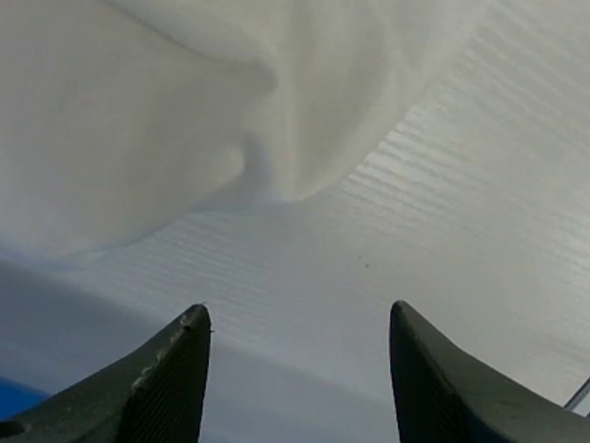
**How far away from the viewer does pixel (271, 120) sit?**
Close to 20.8 cm.

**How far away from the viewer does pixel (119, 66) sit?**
Close to 19.7 cm.

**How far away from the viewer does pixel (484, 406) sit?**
Close to 8.6 cm.

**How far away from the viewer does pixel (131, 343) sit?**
Close to 24.8 cm.

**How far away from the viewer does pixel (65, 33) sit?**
Close to 19.2 cm.

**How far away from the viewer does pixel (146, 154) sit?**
Close to 21.1 cm.

